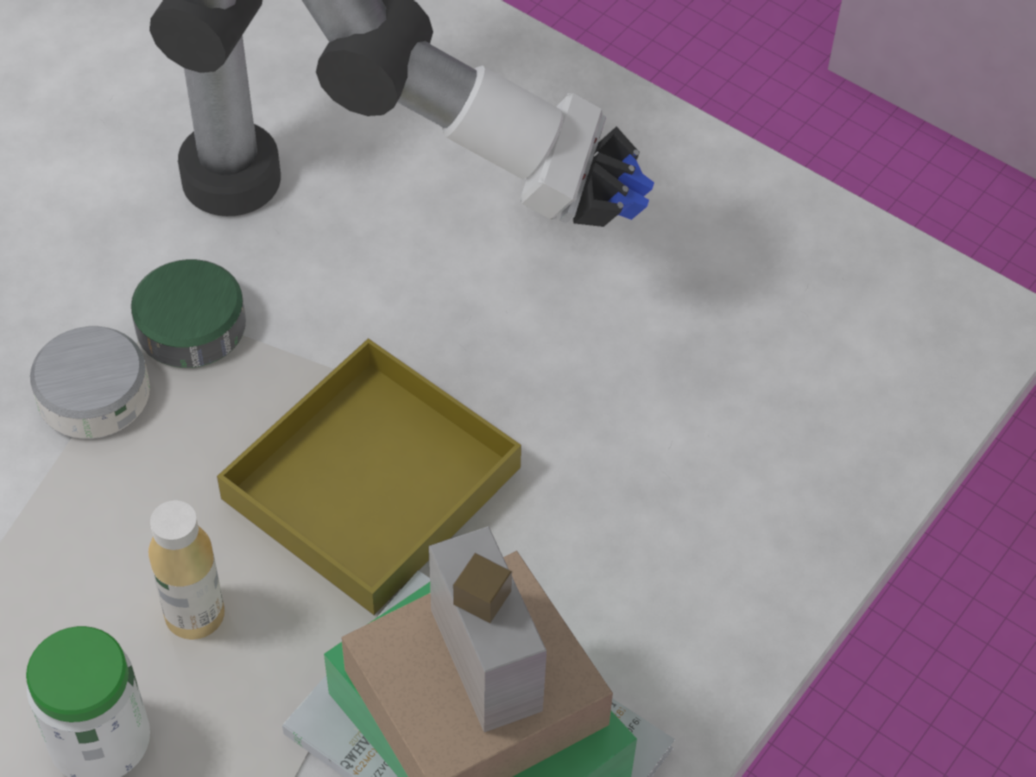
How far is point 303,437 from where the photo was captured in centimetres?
150.3

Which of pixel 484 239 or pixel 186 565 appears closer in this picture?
pixel 186 565

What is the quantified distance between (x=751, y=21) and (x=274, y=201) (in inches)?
62.33

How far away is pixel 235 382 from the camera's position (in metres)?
1.534

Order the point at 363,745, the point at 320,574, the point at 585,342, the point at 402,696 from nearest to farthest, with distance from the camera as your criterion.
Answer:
the point at 402,696, the point at 363,745, the point at 320,574, the point at 585,342

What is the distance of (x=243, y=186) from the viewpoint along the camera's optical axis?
5.270ft

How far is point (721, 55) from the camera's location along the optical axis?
3.025m

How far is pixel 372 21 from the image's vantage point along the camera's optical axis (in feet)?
4.563

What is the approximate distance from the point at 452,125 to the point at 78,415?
347 millimetres

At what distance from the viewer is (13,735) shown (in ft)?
4.465

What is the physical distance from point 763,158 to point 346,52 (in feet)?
1.446

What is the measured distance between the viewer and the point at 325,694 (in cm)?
136.8

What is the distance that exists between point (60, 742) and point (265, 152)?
54.4cm

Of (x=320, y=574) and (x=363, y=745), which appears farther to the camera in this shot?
(x=320, y=574)

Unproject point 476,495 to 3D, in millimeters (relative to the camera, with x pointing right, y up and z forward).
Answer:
(-30, -78, 1453)

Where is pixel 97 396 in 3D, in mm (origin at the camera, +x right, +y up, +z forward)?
(-310, -6, 1481)

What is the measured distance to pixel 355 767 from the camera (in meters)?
1.337
